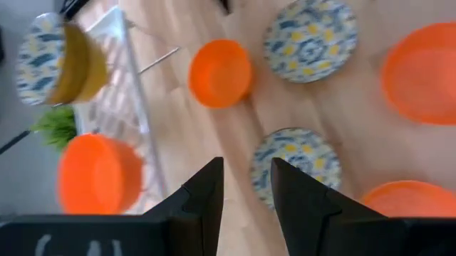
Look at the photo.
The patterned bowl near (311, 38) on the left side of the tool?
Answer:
No
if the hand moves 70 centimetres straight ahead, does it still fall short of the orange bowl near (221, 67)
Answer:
No
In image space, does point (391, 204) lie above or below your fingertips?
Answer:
Point (391, 204) appears below the fingertips in the picture.
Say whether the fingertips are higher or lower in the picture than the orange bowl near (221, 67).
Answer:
The fingertips are lower in the picture.
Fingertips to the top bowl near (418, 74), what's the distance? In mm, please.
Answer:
Estimated at 322 millimetres.
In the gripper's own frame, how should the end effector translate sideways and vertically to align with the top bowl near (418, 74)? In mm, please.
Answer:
Move the gripper 240 millimetres right and 21 millimetres up.
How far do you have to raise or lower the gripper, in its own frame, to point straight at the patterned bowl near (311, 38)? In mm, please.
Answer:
Move 67 millimetres up.
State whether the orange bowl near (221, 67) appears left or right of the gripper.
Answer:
That's left.
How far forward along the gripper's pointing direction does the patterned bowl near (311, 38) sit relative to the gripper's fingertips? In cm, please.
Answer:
Around 28.9 centimetres to go.
